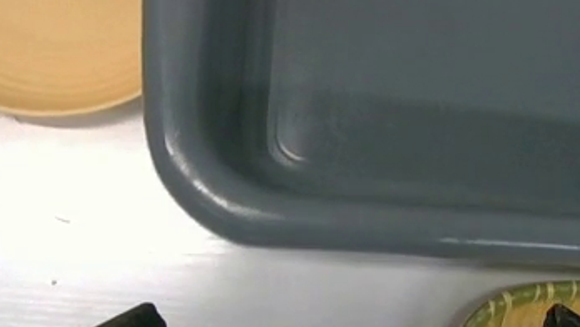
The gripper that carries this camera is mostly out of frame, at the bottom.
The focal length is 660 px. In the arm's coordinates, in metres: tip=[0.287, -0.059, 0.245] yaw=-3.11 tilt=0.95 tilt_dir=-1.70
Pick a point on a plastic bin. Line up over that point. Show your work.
Plastic bin: pixel (542, 19)
Going straight down, the gripper lands at: (278, 290)
Offset right in the image ≈ 0.159 m
Offset up in the image ≈ 0.169 m
Image right, in the arm's axes = (cos(yaw), sin(yaw)) = (cos(-3.11), sin(-3.11)) = (-1.000, -0.032)
Image up, in the arm's axes = (-sin(yaw), cos(yaw)) = (0.032, -1.000)
Move = offset right · image right + offset up · image up = 0.159 · (-1.000, -0.032) + 0.169 · (0.032, -1.000) = (-0.154, -0.174) m
New position = tip + move = (0.287, -0.059) + (-0.154, -0.174) = (0.133, -0.233) m
Distance to move = √((-0.154)² + (-0.174)²) = 0.232 m
Lined up to begin with (within 0.02 m)? 0.232 ≥ 0.02, so no
